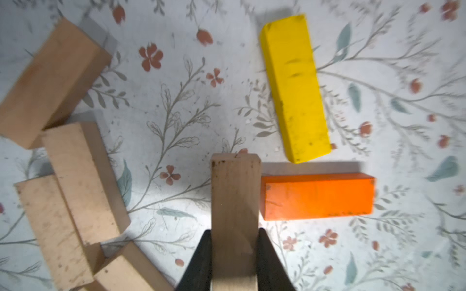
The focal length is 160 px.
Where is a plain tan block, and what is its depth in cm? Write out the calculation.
Pixel: (75, 148)
Opposite edges: (66, 124), (107, 239)
Apparent span = √((107 - 66)² + (239 - 124)²) = 122 px
Physical span ≈ 7.4 cm
Distance from the camera = focal length · physical span / apparent span = 160 · 7.4 / 122 = 9.7 cm
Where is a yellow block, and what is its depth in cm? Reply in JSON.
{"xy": [285, 40], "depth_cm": 10.5}
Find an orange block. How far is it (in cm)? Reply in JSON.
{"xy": [327, 195], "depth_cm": 12.3}
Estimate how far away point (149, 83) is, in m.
0.113
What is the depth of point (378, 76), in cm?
12.9
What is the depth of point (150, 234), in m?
0.127
